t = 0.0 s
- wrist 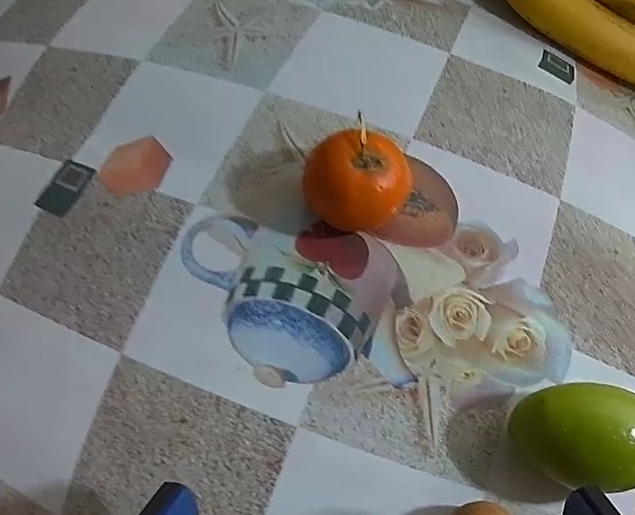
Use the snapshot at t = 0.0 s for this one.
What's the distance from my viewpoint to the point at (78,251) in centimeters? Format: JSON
{"estimate_cm": 17.4}
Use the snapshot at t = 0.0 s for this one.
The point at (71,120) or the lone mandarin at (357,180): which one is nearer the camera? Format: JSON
{"estimate": "lone mandarin at (357,180)"}
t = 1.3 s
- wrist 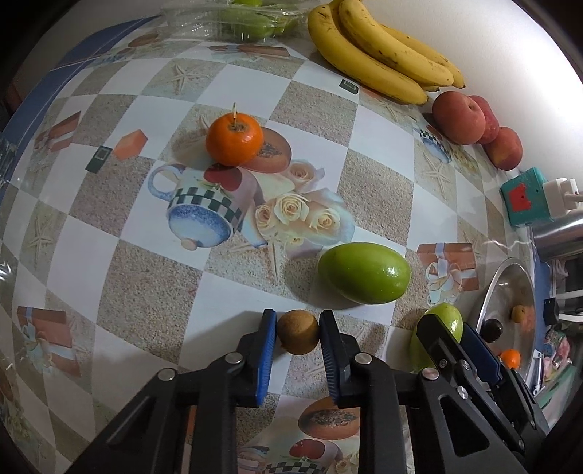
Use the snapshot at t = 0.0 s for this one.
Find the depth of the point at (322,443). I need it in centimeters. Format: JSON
{"estimate_cm": 14.7}
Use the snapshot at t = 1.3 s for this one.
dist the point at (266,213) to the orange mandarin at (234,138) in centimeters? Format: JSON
{"estimate_cm": 5.3}
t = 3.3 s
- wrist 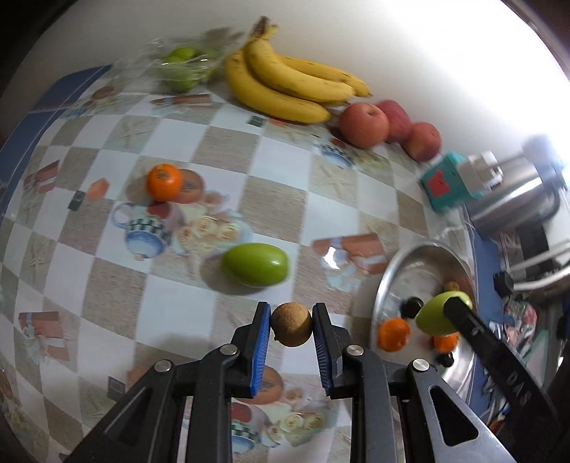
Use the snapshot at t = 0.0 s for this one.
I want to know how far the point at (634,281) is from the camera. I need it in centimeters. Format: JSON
{"estimate_cm": 17.3}
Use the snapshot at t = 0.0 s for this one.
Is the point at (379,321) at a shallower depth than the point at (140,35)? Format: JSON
{"estimate": true}
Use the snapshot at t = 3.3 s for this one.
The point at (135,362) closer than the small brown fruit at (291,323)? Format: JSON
{"estimate": false}
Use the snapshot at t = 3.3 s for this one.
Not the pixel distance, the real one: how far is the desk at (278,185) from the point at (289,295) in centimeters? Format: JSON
{"estimate_cm": 11.5}
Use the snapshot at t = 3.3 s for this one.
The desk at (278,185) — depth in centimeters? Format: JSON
{"estimate_cm": 22.8}
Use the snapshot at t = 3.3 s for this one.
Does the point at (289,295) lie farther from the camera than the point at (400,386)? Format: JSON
{"estimate": true}
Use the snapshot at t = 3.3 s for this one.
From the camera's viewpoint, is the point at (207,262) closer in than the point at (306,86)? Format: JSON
{"estimate": true}
